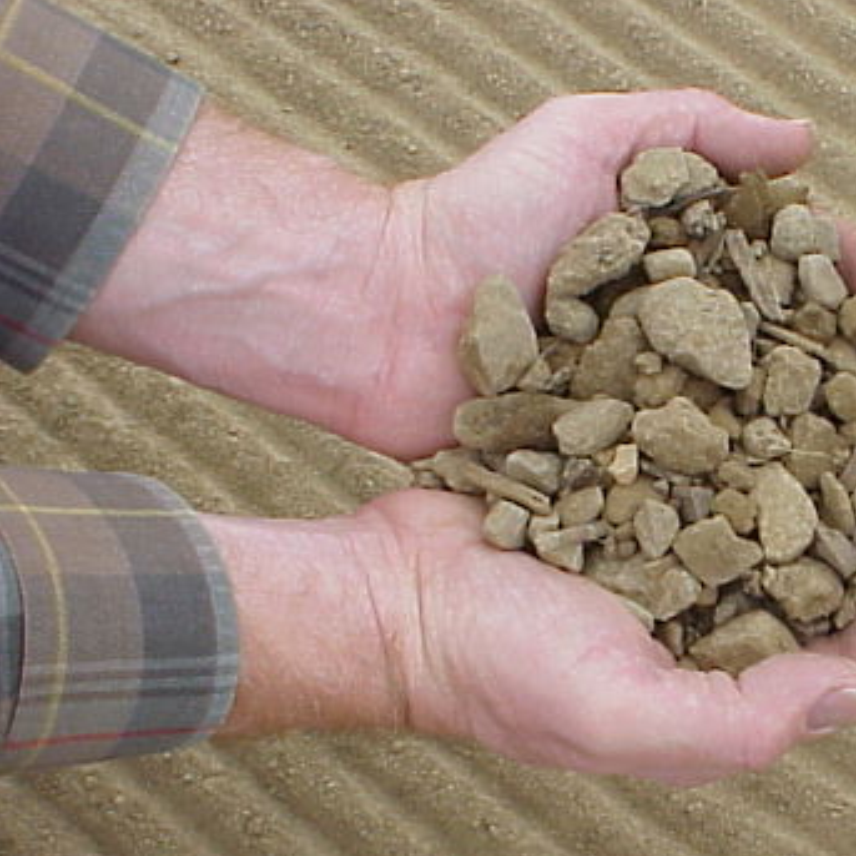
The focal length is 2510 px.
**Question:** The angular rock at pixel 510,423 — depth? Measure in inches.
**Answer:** 28.3 in.

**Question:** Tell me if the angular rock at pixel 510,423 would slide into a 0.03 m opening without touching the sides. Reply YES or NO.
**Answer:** YES.

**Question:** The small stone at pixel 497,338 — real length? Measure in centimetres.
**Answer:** 3.4 cm.

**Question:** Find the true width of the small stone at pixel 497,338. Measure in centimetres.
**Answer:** 2.2 cm.

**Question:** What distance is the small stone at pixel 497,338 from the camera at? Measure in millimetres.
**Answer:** 716 mm.

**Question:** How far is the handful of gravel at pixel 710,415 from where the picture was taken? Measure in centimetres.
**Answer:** 72.5 cm.

